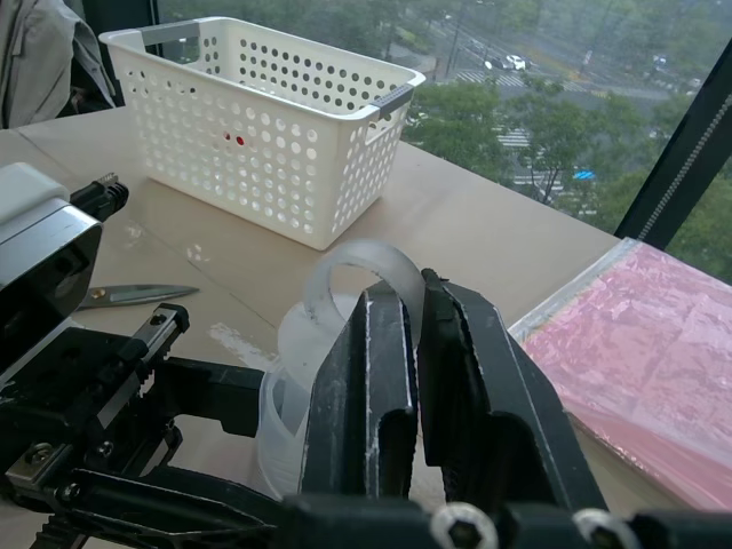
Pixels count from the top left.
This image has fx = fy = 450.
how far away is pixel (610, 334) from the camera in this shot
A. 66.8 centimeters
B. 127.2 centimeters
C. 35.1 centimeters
C

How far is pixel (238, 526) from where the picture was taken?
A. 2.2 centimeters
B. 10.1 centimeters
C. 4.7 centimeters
B

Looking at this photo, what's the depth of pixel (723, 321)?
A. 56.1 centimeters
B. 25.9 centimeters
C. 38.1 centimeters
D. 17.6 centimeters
C

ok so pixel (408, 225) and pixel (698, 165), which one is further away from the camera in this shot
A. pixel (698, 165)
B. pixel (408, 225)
A

